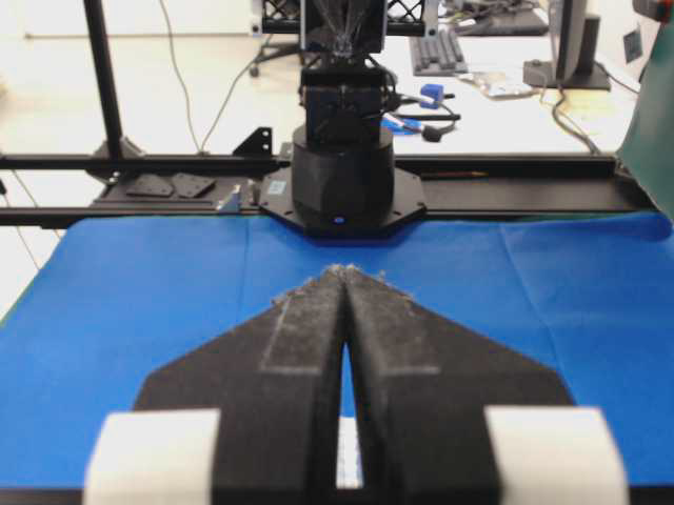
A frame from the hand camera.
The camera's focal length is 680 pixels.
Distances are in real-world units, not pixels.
Operator: distance between the point at (x=116, y=166) and the point at (x=122, y=164)?
Robot: 0.7 cm
Operator: How far does the camera sit from the point at (x=122, y=164)?
Robot: 68.3 cm
Operator: Compute the depth of the point at (x=116, y=166) in camera coordinates.
Robot: 68.3 cm
Operator: Tell me how far into the scene the point at (x=486, y=164) sits, measured from the camera.
Robot: 65.4 cm
